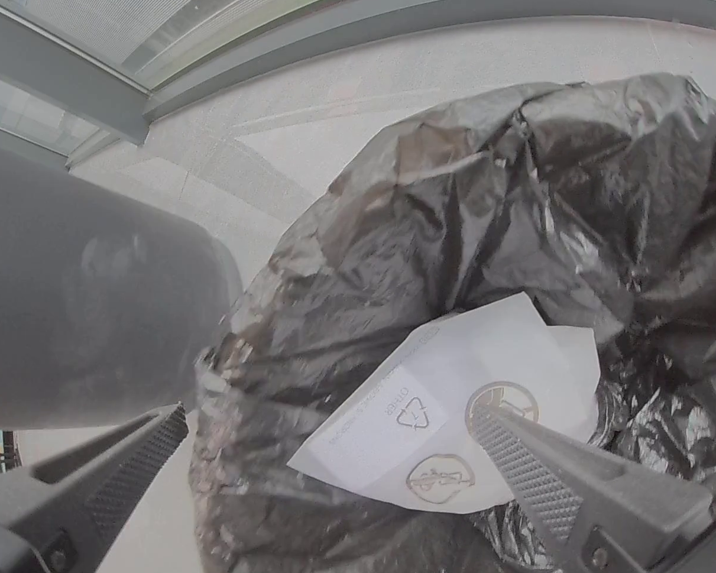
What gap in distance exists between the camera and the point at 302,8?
1.312 feet

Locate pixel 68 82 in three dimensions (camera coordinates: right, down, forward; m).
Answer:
(-0.739, -0.514, 0.470)

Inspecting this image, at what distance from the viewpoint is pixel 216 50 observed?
1.684 ft

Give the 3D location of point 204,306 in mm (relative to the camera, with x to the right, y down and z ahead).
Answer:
(-185, 27, 343)

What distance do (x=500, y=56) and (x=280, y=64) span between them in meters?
0.375

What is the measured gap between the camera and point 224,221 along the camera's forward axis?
0.458 metres

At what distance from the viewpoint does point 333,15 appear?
0.365m

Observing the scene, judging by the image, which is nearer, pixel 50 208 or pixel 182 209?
pixel 50 208

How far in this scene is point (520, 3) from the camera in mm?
262

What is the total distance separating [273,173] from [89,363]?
1.125 ft

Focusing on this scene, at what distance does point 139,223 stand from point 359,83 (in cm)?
34.3

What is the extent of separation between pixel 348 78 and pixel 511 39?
0.228 meters

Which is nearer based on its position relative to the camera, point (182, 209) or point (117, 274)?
point (117, 274)

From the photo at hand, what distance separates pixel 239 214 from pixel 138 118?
638 millimetres

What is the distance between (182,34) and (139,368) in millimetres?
693

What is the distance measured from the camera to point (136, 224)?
281 millimetres

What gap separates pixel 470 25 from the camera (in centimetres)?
30.9

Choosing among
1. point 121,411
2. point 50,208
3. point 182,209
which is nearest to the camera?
point 50,208

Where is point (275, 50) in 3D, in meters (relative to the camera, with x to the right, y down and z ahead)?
(-0.135, -0.406, 0.425)

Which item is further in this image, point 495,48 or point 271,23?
point 271,23

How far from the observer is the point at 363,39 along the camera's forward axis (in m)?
0.375

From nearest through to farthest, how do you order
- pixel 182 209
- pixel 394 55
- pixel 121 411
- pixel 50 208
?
pixel 50 208, pixel 121 411, pixel 394 55, pixel 182 209

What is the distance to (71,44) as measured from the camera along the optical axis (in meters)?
0.428
